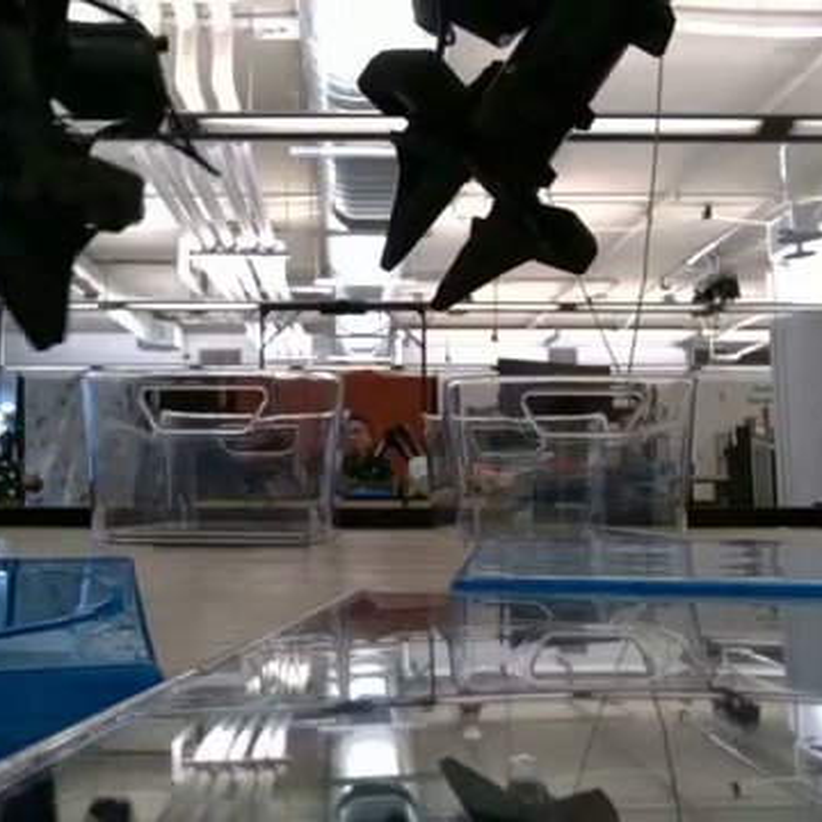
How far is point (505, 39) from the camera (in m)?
0.47
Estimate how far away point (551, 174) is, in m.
0.44
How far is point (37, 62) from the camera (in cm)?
49.4
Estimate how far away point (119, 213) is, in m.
0.54
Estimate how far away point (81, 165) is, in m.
0.43
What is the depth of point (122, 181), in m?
0.45
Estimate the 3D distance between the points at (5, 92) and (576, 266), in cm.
38.2
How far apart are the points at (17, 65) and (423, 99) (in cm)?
28.0
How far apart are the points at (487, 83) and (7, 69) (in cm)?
30.5
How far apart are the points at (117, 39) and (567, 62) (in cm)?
30.4
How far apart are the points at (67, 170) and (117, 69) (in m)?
0.13
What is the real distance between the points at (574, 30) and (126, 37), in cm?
30.3
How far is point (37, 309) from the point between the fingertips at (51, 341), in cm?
2.8
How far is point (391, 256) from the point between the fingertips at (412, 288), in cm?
3.0
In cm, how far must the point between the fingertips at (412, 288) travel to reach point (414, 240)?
3.6
